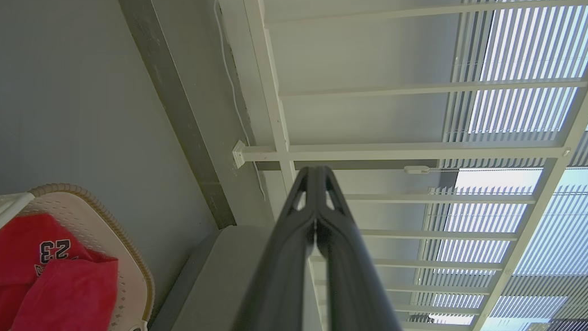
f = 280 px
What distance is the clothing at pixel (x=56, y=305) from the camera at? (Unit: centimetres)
Maybe 36.5 centimetres.
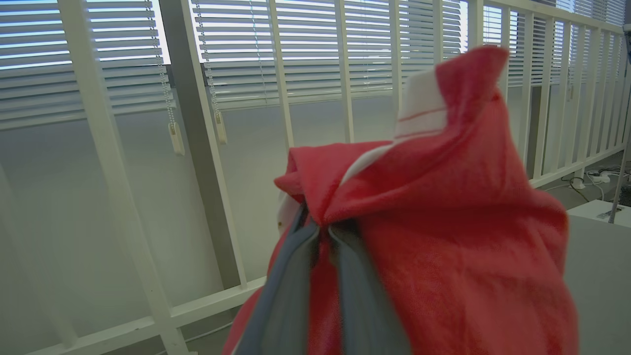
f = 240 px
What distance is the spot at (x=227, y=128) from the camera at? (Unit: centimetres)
Maybe 66.0 centimetres.
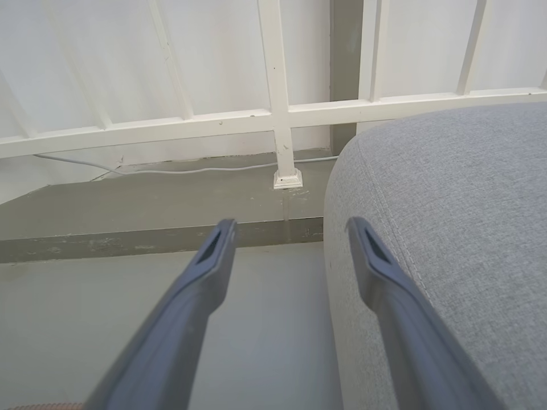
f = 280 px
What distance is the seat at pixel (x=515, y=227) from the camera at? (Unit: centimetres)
Maybe 15.9 centimetres.
